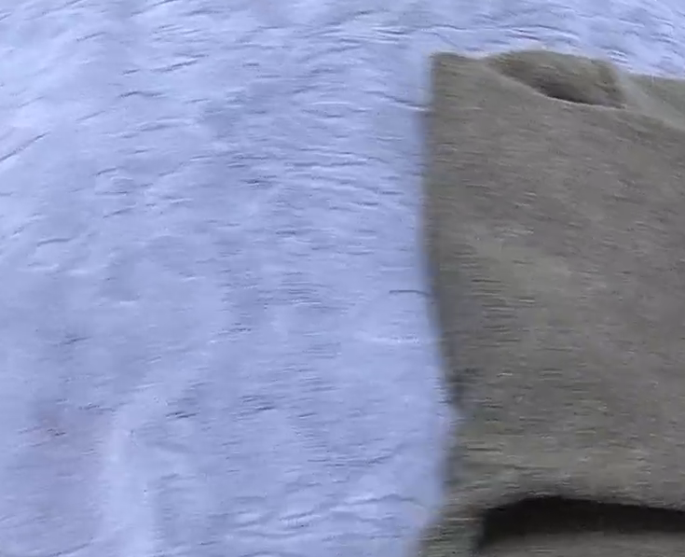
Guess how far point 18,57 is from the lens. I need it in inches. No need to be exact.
Roughly 9 inches from the viewpoint.

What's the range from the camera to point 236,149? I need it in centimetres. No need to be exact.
Approximately 19 centimetres.

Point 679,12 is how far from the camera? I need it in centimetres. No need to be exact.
24 centimetres or so.

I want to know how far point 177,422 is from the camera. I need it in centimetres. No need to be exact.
About 14 centimetres from the camera.

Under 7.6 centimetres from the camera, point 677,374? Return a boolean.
False

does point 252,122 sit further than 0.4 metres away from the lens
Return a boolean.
False

